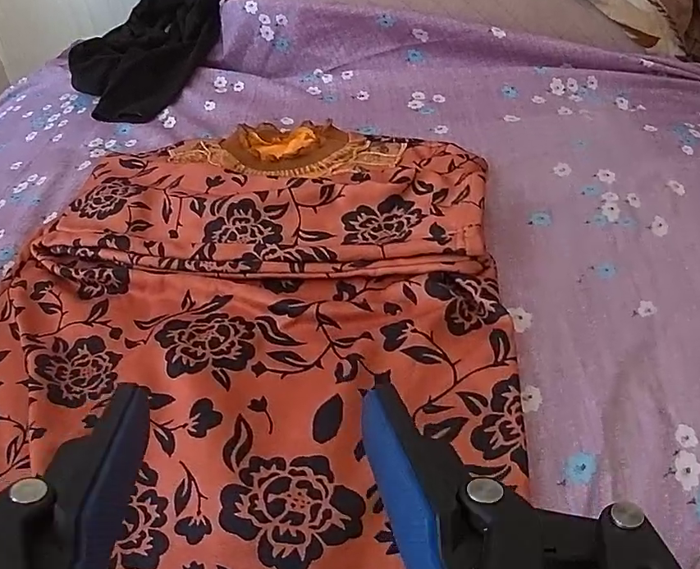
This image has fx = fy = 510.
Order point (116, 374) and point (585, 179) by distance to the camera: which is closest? point (116, 374)
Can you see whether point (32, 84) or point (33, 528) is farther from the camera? point (32, 84)
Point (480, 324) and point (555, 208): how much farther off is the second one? 0.113 meters
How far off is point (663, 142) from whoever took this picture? 0.537 meters
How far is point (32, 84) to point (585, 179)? 1.013 meters
